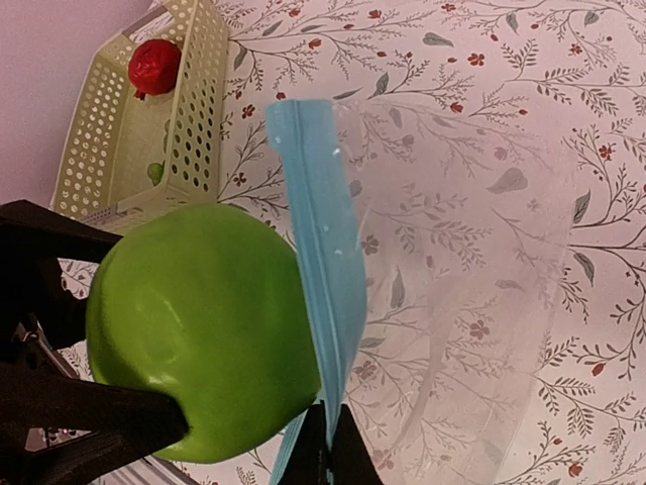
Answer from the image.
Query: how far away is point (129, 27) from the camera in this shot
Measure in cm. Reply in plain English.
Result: Along the camera's viewing axis, point (129, 27) is 35.7 cm out.
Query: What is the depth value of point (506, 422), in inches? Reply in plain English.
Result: Point (506, 422) has a depth from the camera of 7.9 in.
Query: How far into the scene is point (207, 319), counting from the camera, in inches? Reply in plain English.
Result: Along the camera's viewing axis, point (207, 319) is 2.7 in out.
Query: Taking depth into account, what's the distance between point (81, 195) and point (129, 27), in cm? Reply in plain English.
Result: Measured in 3D, the distance from point (81, 195) to point (129, 27) is 23.8 cm.
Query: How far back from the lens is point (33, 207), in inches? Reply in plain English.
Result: The camera sees point (33, 207) at a depth of 4.0 in.
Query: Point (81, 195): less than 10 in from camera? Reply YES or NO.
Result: NO
